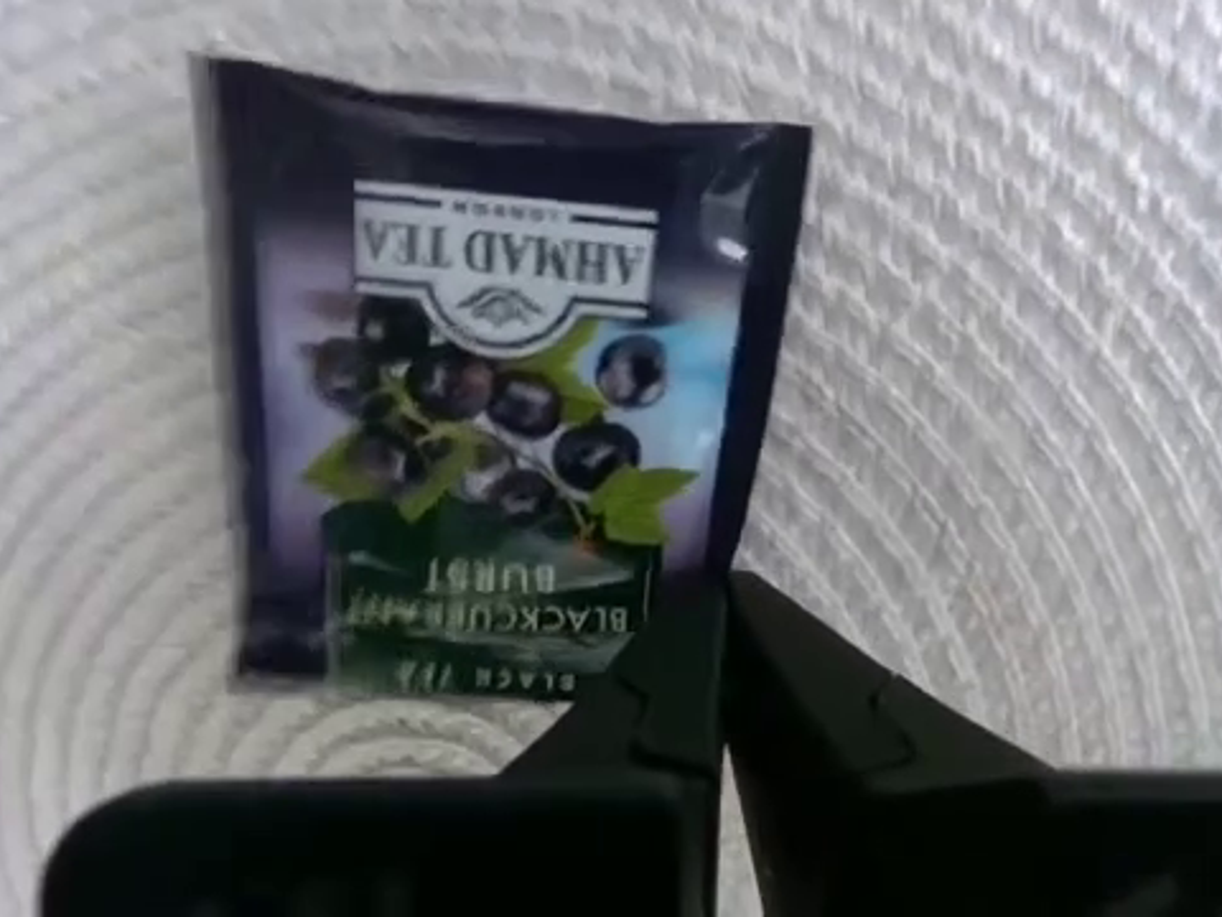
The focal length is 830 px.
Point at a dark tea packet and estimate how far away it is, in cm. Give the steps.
Position in the image: (505, 276)
Edge pixels: (436, 692), (505, 105)
Apparent span = √((505 − 436)² + (692 − 105)²) = 591 px
True span ≈ 7.2 cm
Distance from the camera = focal length × true span ÷ apparent span = 830 × 7.2 ÷ 591 = 10.1 cm
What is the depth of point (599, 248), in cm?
9.1
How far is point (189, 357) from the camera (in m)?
0.108
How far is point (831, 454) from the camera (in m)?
0.106
